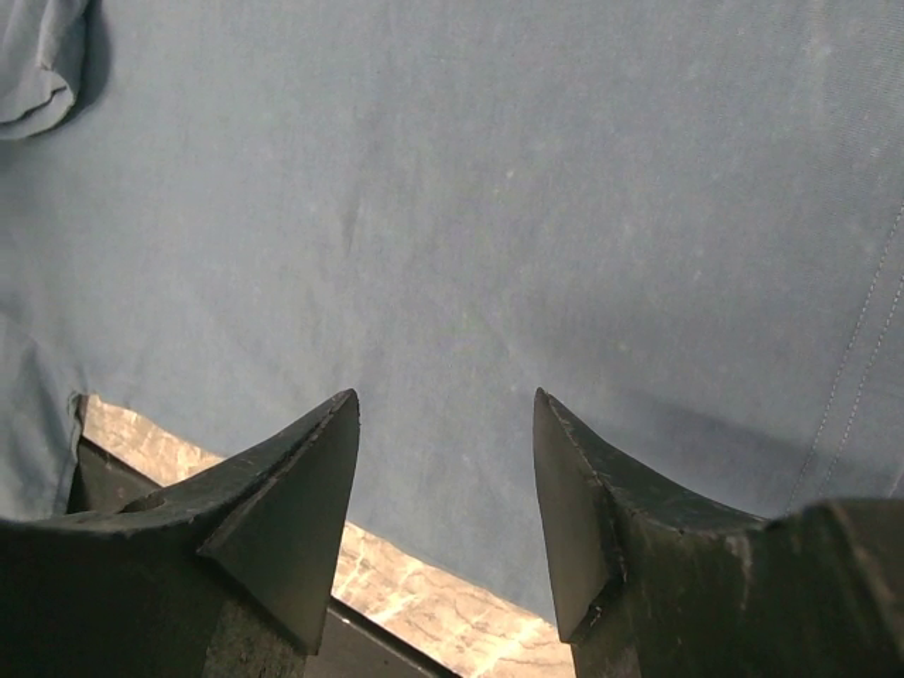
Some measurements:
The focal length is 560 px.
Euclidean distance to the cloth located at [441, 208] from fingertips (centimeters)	8.6
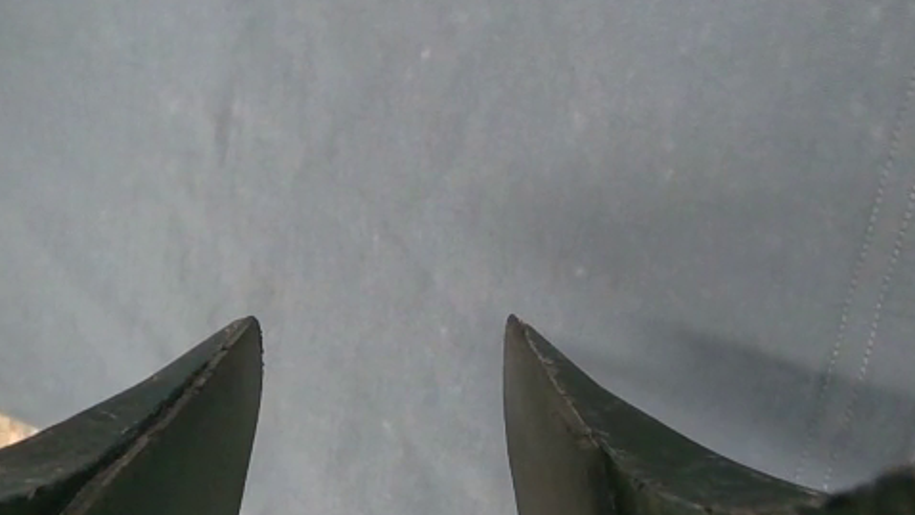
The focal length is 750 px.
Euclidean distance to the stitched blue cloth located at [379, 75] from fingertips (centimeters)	8.8
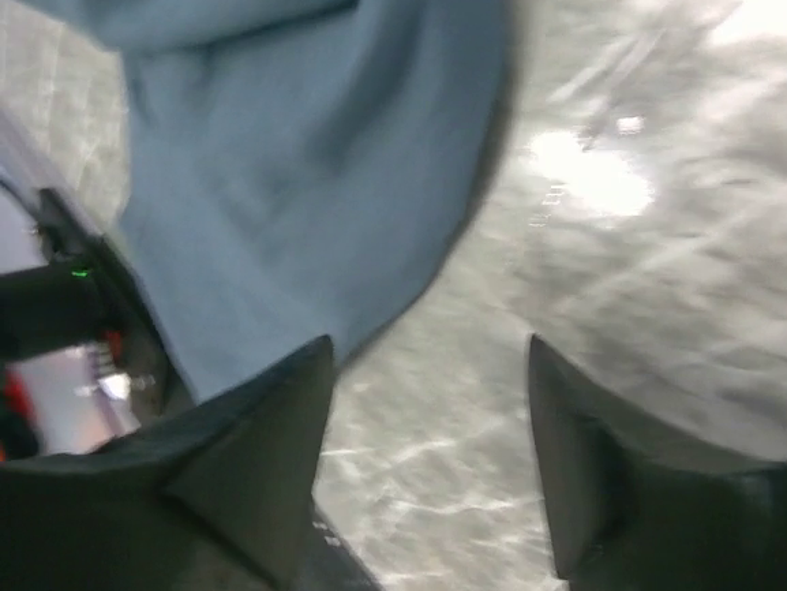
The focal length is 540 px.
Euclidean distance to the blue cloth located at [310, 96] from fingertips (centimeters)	11.5
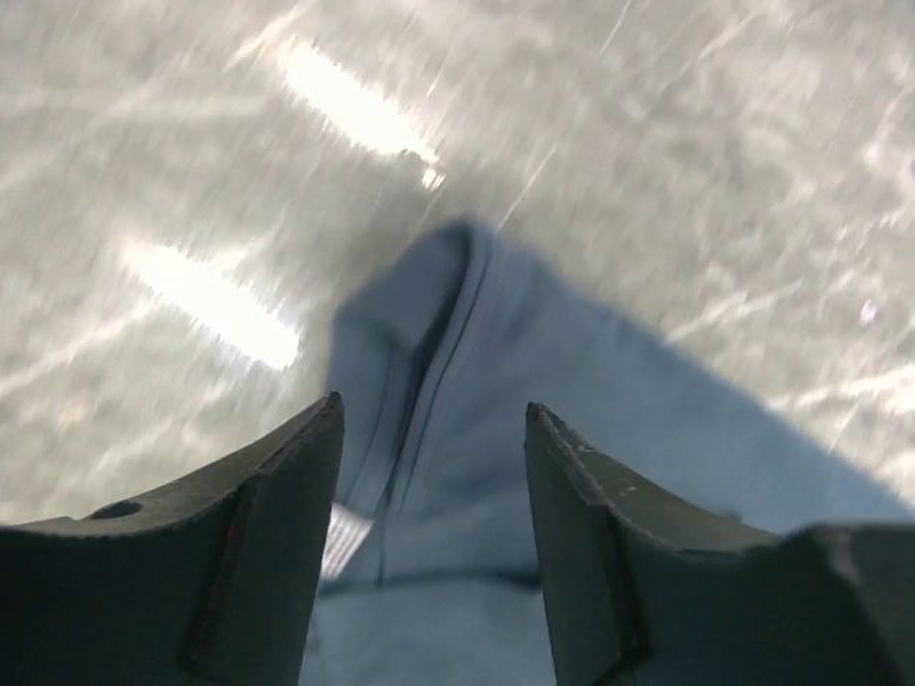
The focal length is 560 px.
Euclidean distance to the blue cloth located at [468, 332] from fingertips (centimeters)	4.7
